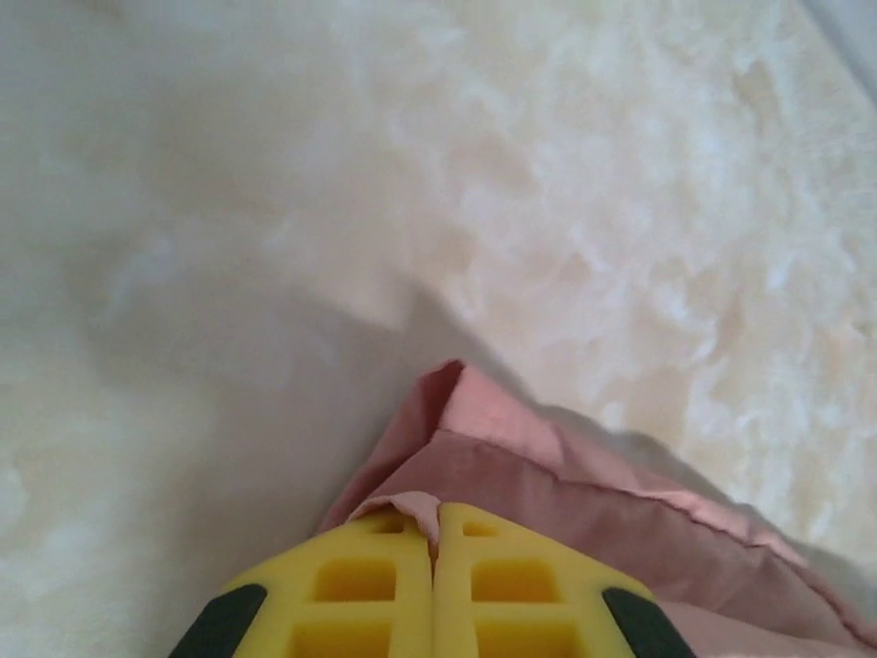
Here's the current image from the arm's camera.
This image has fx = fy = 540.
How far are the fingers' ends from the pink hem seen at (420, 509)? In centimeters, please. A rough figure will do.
Around 1 centimeter to the pink hem seen at (420, 509).
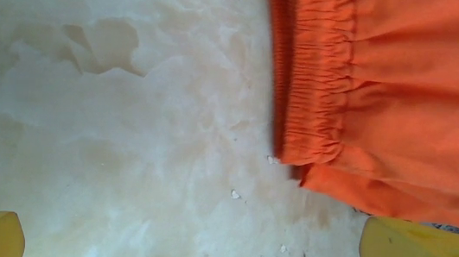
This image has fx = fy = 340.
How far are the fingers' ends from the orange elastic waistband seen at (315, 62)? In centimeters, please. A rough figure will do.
Around 19 centimeters to the orange elastic waistband seen at (315, 62).
